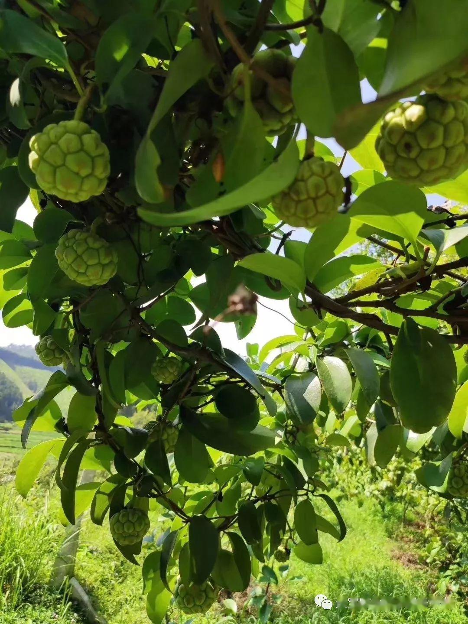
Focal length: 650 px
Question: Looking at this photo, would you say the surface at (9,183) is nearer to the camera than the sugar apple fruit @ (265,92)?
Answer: No

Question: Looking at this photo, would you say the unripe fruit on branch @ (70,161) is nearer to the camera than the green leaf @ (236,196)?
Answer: No

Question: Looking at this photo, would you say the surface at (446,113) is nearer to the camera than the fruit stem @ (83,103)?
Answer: Yes

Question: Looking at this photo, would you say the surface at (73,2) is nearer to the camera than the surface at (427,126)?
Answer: No

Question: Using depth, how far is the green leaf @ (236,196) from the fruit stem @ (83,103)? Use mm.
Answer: 277 mm

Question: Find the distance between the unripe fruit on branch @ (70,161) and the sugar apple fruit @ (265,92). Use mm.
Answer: 176 mm

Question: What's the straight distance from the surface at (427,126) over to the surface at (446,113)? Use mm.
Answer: 17 mm

